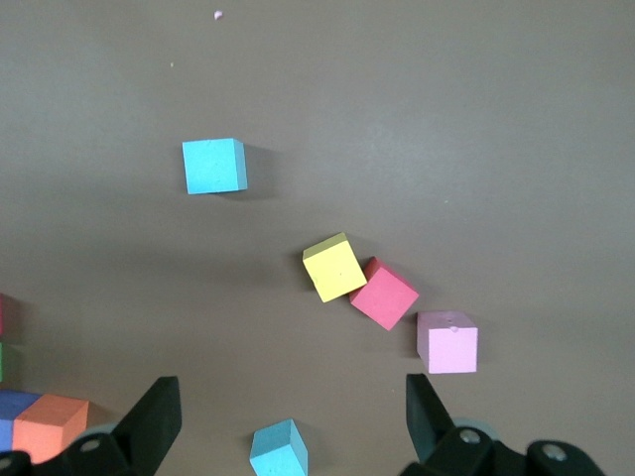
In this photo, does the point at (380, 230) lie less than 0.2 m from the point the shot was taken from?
no
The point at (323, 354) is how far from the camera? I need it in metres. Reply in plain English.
0.536 m from the camera.
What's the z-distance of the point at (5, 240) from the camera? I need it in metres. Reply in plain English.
0.509 m, roughly.
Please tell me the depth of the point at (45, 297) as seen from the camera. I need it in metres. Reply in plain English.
Depth: 0.523 m.
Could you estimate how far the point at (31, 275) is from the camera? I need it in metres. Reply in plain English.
It's about 0.517 m away.
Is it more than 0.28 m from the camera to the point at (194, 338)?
yes
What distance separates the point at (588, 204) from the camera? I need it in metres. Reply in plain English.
The depth is 0.503 m.
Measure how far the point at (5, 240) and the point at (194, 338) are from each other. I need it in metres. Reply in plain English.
0.284 m or so.
